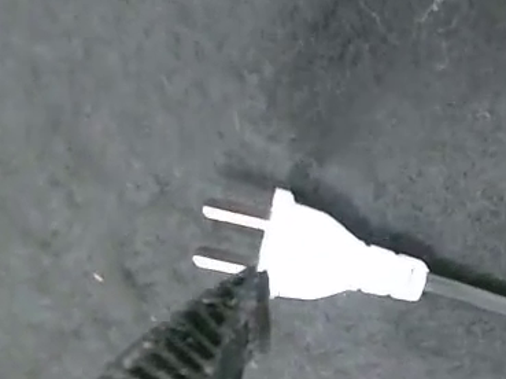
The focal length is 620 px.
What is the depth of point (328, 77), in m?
0.131
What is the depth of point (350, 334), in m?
0.158
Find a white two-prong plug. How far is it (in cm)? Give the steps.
Location: (324, 260)
Endpoints: (287, 298), (330, 216)
Apparent span = sqrt((330 - 287)^2 + (298 - 216)^2) = 93 px
True span ≈ 2.2 cm
Distance = focal length * true span / apparent span = 620 * 2.2 / 93 = 14.7 cm
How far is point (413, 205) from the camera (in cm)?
14.1
